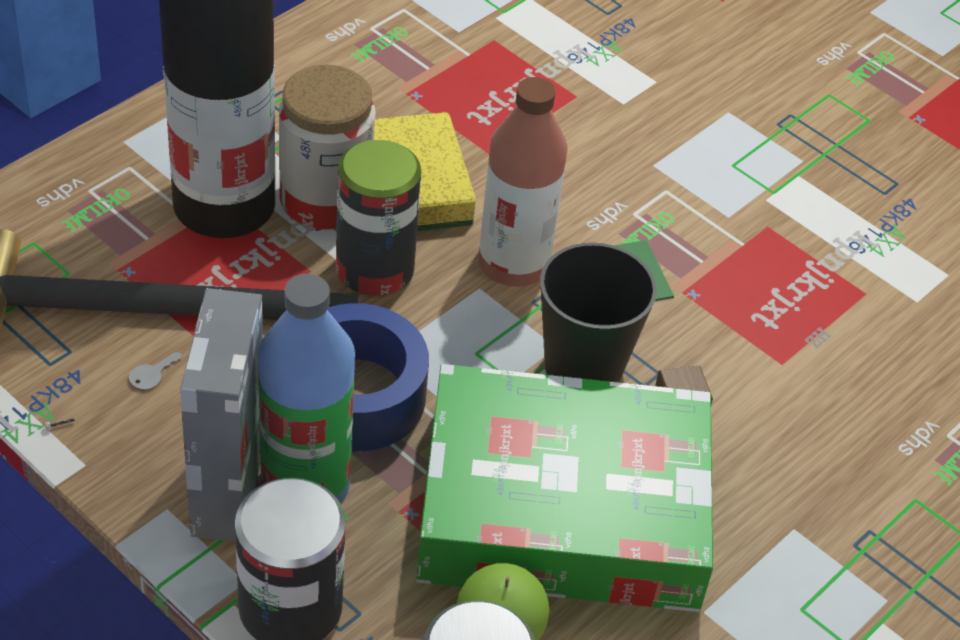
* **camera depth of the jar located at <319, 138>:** 1.49 m
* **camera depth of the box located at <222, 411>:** 1.24 m
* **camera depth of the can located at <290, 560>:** 1.21 m
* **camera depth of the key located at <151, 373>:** 1.45 m
